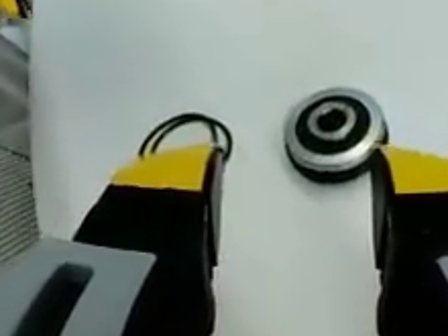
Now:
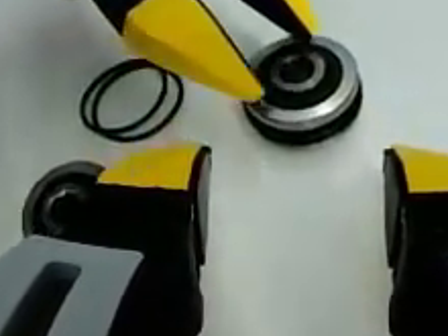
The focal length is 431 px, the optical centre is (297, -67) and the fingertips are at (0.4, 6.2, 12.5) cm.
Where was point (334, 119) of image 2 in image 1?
[364, 161]
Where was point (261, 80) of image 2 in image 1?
[299, 129]
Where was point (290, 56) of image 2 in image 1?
[325, 107]
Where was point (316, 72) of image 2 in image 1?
[348, 121]
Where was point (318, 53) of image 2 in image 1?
[349, 105]
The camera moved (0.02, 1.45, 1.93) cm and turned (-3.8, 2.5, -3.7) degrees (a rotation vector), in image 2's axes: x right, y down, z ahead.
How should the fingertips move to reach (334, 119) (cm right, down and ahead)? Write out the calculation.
Match in image 1: (364, 161)
Lens distortion: too large to triangulate
Depth: about 13.1 cm
Right of the camera: about 1.2 cm
Down from the camera: about 6.1 cm
From the fingertips = (right, down, depth) - fingertips = (1.2, 6.1, 13.1) - (0.4, 6.2, 12.5) = (0.8, -0.1, 0.6) cm
Between the fingers? maybe
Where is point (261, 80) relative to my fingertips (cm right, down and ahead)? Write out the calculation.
Match in image 1: (299, 129)
Lens distortion: too large to triangulate
Depth: about 14.3 cm
Right of the camera: about -1.3 cm
Down from the camera: about 5.1 cm
From the fingertips = (right, down, depth) - fingertips = (-1.3, 5.1, 14.3) - (0.4, 6.2, 12.5) = (-1.7, -1.1, 1.8) cm
Between the fingers? no
